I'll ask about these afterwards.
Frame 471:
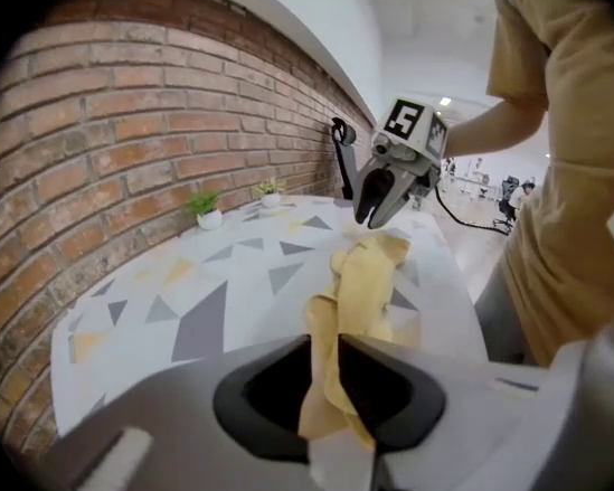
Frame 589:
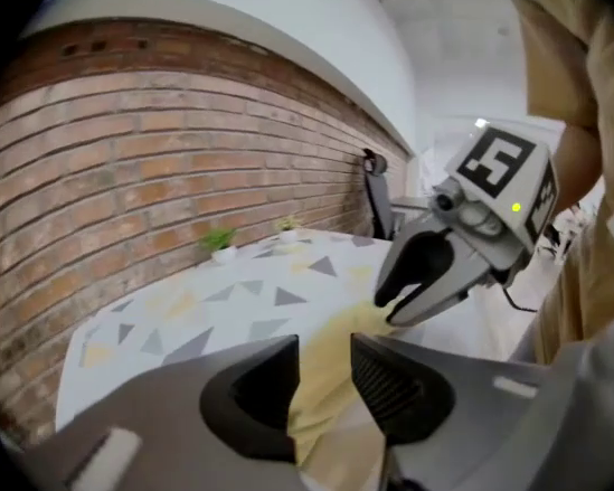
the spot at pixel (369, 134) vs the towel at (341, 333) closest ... towel at (341, 333)
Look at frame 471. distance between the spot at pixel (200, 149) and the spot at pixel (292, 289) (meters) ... 0.447
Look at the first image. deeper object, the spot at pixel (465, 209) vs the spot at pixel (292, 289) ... spot at pixel (465, 209)
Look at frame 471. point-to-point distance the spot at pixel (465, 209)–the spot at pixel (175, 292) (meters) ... 4.583
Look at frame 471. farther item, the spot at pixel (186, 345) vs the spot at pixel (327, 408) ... spot at pixel (186, 345)
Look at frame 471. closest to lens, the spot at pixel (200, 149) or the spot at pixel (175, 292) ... spot at pixel (175, 292)
